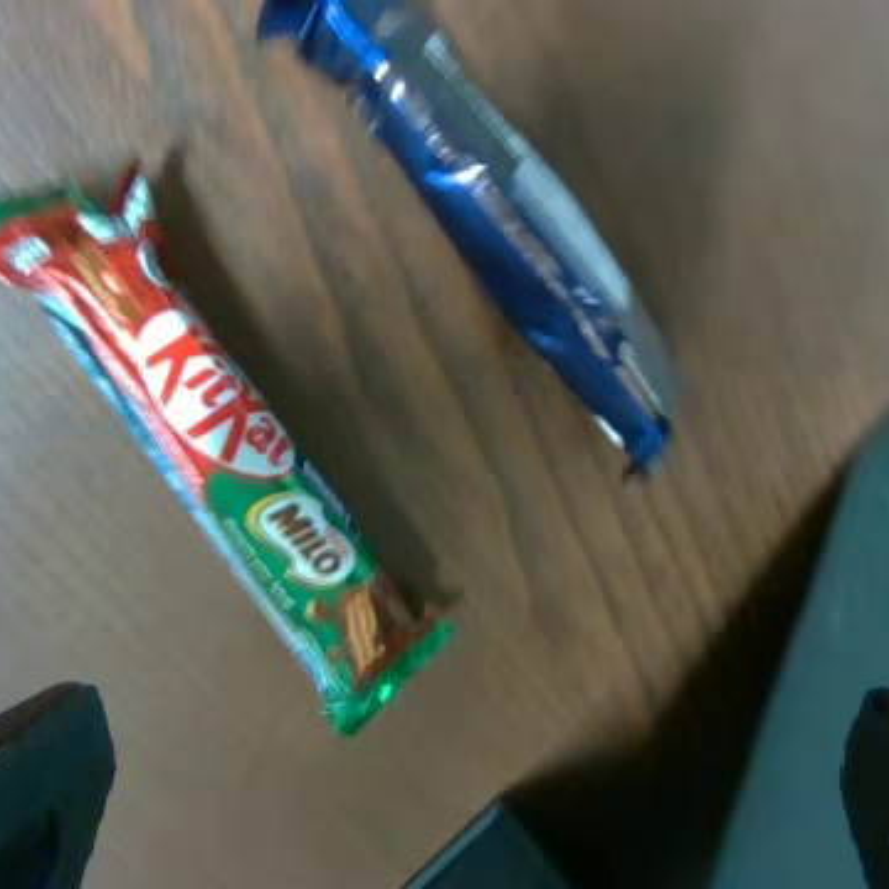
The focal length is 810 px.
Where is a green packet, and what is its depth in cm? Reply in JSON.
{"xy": [72, 248], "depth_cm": 14.3}
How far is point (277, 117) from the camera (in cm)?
17.5
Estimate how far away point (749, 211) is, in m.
0.23
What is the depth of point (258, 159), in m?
0.17
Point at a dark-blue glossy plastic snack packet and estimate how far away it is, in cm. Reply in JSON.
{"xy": [374, 45], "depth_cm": 15.2}
